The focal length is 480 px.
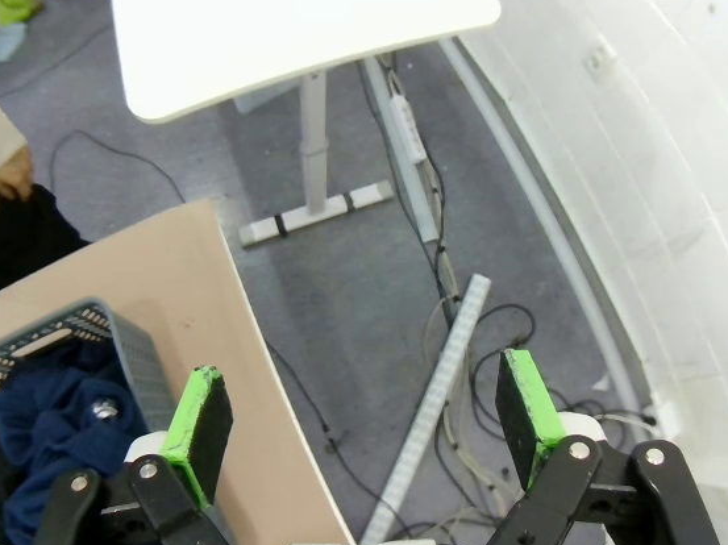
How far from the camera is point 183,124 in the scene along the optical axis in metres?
1.572

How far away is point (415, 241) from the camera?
5.002ft

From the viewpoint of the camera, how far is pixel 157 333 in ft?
1.695

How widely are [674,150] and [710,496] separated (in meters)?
1.001

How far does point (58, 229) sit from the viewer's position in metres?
0.944

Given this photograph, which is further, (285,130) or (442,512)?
(285,130)

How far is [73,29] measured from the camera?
5.438 feet

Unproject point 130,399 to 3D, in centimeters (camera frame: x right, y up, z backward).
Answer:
(-20.2, -11.0, -37.4)

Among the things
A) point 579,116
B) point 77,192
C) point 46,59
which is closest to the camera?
point 579,116

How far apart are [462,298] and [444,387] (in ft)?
0.952

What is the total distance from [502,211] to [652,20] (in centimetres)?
83.7

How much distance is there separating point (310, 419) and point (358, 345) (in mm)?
266

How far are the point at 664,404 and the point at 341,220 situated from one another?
1229 mm

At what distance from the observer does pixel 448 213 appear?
155.8cm

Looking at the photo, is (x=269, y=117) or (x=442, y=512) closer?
(x=442, y=512)

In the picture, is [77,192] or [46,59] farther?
[46,59]

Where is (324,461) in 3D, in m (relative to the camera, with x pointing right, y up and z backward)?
(-0.118, -0.557, -1.343)

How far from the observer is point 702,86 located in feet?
2.650

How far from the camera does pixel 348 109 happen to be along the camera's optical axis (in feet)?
5.378

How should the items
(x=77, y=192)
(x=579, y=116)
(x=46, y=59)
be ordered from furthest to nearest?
(x=46, y=59)
(x=77, y=192)
(x=579, y=116)

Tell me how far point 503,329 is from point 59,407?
1.329 metres

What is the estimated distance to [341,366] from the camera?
142.1 centimetres

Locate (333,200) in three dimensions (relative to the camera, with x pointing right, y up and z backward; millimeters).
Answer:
(-95, 225, -1496)
